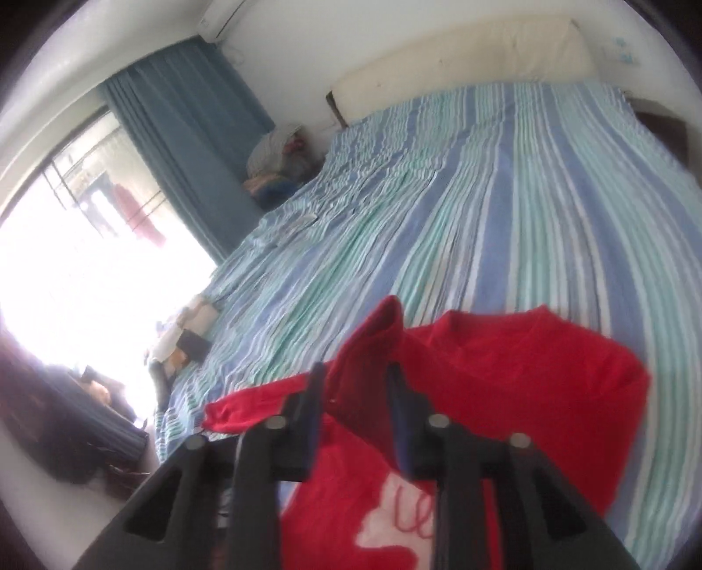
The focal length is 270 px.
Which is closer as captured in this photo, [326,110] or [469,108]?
[469,108]

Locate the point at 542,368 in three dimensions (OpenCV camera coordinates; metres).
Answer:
(0.197, 0.070, 0.225)

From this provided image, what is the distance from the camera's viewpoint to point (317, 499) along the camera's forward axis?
0.259 meters

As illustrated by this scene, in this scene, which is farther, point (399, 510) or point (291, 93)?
point (291, 93)

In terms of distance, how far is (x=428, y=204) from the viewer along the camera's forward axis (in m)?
0.606

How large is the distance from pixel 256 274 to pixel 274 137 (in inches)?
62.53

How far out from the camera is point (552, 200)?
0.380 m

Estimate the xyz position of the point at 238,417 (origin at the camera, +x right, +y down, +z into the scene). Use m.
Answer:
(-0.207, 0.211, 0.426)

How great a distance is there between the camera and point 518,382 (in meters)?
0.231

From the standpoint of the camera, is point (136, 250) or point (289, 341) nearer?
point (289, 341)

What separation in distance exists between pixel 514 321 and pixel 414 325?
143 mm

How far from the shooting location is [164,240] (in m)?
2.021

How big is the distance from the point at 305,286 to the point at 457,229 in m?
0.357

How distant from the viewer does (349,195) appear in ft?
3.056

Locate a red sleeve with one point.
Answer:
[369,351]

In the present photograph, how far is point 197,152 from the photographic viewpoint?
1.509 m

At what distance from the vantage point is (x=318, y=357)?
436mm

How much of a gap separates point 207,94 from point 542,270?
2520 mm
